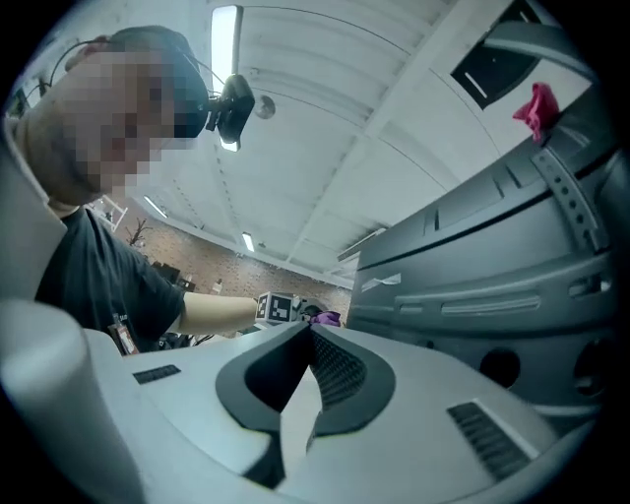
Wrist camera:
Query: How do point [220, 221] and point [415, 208] compare, which is closer to the camera?
Result: point [415, 208]
Query: How far away from the viewer does point [429, 174] sit (meters)? A rough figure will do. Leave out the unit.
Result: 1.2
Query: How far from the camera would you say point [214, 283] is (meters)? A rough figure will do. Leave out the unit.
Result: 3.6
Query: Checking: how far is point [281, 183] from my camera right now (meters)? A rough figure will do. Leave out the unit.
Result: 1.9
Query: How far from point [248, 265] is point [260, 240] (meters)? A rough figure will do. Leave out the unit.
Result: 0.9
Query: If you stretched a string from point [429, 174] straight to point [214, 283], how long would it be (meters)? A rough figure will do. Leave out the unit.
Result: 4.9
Query: Tell me the distance from the viewpoint to point [248, 265]. Answer in meters. A rough figure will do. Leave out the unit.
Result: 4.2
Query: Determine the distance from point [220, 221] to point [415, 208]. Answer in meters. A rough figure will do. Leave out the unit.
Result: 4.1
